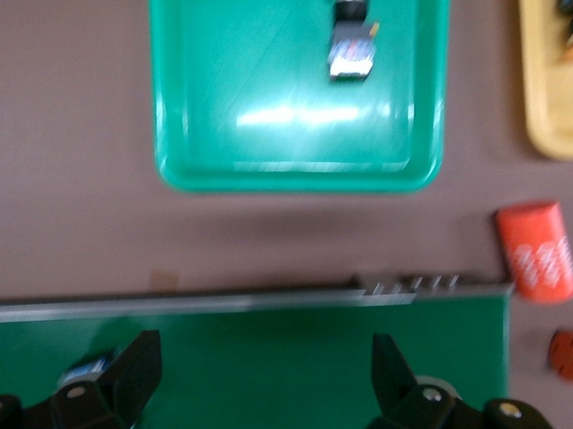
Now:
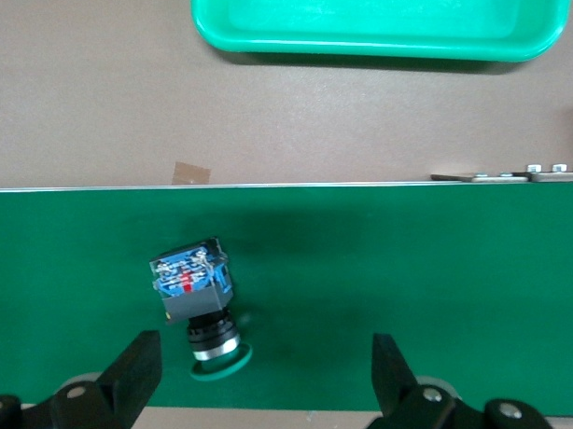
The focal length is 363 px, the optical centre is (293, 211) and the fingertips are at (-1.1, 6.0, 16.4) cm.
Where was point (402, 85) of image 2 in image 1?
[325, 206]
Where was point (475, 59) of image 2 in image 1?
[376, 191]
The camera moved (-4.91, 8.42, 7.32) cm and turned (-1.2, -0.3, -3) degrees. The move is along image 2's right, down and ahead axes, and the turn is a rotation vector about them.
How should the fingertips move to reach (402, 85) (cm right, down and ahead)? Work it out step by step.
Same point in image 1: (325, 206)
Lens distortion: small
Corrected for the turn = (325, 206) rotated by (1.2, 0.3, 3) degrees = (327, 200)
Parallax in y = 200 - 85 = 115 px
Pixels from centre = 200 - 211 = -11 px
Depth = (focal length * move down - pixels from centre * move ahead) / parallax = (363 * 8.42 - (-11) * 7.32) / 115 = (3056.46 - (-80.52)) / 115 = 3136.98 / 115 = 27.3 cm
Right of the camera ≈ 8.3 cm
Down from the camera ≈ -9.6 cm
Offset = (right, down, depth) - fingertips = (8.3, -9.6, 27.3) - (-1.1, 6.0, 16.4) = (9.4, -15.6, 10.9) cm
Between the fingers? no
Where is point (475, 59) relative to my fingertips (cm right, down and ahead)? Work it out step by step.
Same point in image 1: (376, 191)
Lens distortion: small
Corrected for the turn = (376, 191) rotated by (1.2, 0.3, 3) degrees = (379, 188)
Parallax in y = 188 - 59 = 129 px
Pixels from centre = 188 - 211 = -23 px
Depth = (focal length * move down - pixels from centre * move ahead) / parallax = (363 * 8.42 - (-23) * 7.32) / 129 = (3056.46 - (-168.36)) / 129 = 3224.82 / 129 = 25.0 cm
Right of the camera ≈ 12.7 cm
Down from the camera ≈ -10.6 cm
Offset = (right, down, depth) - fingertips = (12.7, -10.6, 25.0) - (-1.1, 6.0, 16.4) = (13.8, -16.6, 8.6) cm
Between the fingers? no
